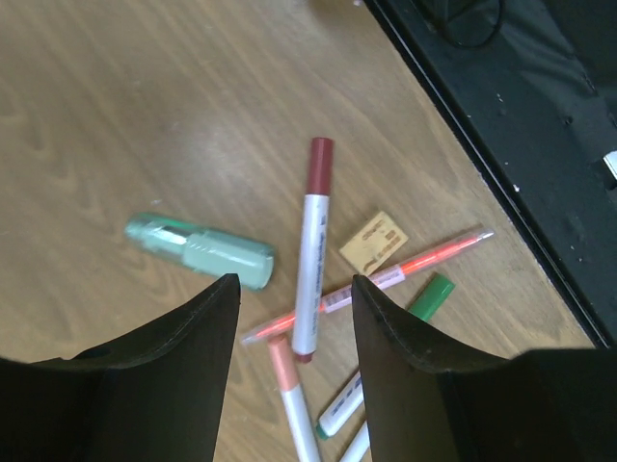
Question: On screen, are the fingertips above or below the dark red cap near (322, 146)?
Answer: Below

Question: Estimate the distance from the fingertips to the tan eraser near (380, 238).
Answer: 72 mm

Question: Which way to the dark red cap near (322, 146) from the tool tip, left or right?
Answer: Right

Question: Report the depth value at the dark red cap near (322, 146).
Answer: 202 mm

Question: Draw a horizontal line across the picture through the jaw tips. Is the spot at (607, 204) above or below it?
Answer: Above

